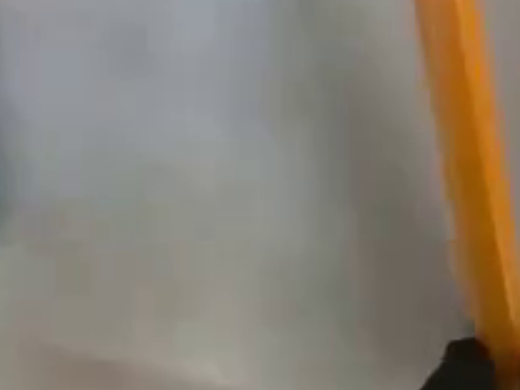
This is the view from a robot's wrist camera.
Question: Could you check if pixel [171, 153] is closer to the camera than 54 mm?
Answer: No.

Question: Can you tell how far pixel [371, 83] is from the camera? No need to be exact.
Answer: Pixel [371, 83] sits about 107 mm away.

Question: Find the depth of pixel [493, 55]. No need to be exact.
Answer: The depth is 104 mm.

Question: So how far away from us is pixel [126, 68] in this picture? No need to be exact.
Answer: The camera is 109 mm from pixel [126, 68].

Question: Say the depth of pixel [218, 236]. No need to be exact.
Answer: 111 mm, roughly.

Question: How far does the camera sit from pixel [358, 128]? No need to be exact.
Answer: Maybe 107 mm.

